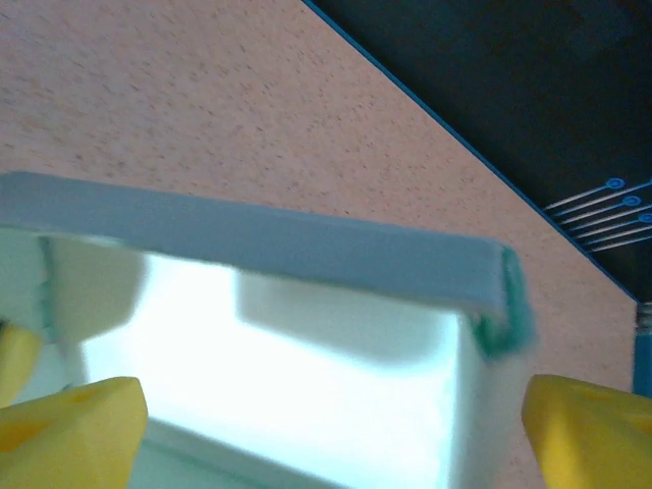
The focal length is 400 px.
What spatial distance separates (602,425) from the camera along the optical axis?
0.068 metres

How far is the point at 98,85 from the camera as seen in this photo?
0.973ft

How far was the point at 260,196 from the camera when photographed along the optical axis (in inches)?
13.44

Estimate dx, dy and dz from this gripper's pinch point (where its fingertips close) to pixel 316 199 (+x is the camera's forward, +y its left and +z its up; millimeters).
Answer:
(275, 12, 80)

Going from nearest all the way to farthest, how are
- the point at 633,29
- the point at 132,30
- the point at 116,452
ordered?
the point at 116,452
the point at 132,30
the point at 633,29

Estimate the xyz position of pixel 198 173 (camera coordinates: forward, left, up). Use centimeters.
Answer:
(31.9, 10.4, 6.0)

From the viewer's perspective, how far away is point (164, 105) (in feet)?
1.046

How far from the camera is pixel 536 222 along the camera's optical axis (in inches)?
20.99

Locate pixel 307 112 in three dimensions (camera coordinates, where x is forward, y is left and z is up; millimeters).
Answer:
(387, 20, 132)

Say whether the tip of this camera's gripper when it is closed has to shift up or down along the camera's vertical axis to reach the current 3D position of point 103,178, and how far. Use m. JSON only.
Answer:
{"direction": "up", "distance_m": 0.085}

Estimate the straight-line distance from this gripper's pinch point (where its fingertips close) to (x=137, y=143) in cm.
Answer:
27.8

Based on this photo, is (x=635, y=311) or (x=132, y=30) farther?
(x=635, y=311)

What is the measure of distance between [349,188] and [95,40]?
0.241 m

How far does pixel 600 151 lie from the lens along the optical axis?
18.19 inches

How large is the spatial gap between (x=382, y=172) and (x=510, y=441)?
31.3 cm

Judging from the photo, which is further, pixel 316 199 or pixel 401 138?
pixel 401 138

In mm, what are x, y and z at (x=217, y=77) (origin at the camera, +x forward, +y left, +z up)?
(348, 97, 150)

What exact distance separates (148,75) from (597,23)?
400 millimetres

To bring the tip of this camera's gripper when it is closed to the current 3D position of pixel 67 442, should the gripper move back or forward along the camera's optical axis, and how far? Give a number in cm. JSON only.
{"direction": "back", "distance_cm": 2.4}

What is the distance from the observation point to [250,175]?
0.341m

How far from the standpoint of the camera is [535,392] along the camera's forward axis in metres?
0.089

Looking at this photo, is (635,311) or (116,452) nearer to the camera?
(116,452)

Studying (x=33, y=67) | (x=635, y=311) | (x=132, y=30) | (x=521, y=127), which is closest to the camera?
(x=33, y=67)

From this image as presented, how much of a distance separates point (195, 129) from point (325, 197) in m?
0.127

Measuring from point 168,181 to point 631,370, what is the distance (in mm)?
651

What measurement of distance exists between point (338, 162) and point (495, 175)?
9.41 inches

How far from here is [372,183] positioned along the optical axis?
406 millimetres
